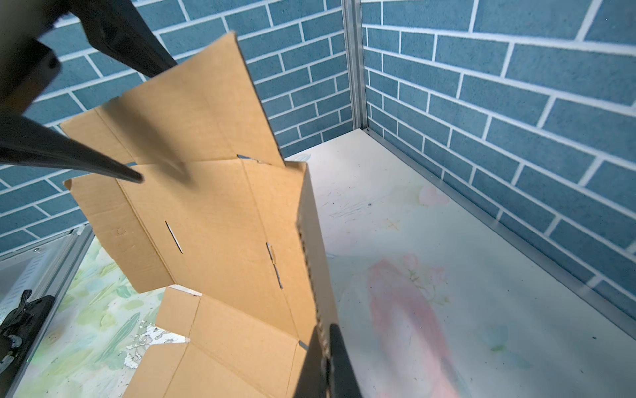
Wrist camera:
closest to lens, the spot at pixel (568, 188) or the spot at pixel (357, 137):
the spot at pixel (568, 188)
camera-to-spot at pixel (436, 28) distance:
0.35 m
front-most of the spot at pixel (450, 301), the spot at pixel (166, 266):
the spot at pixel (166, 266)
the spot at pixel (364, 353) depth estimate:
0.26 m
distance camera to the spot at pixel (452, 24):
0.32 m
the spot at pixel (166, 266)–the spot at pixel (357, 137) distance:
0.51 m
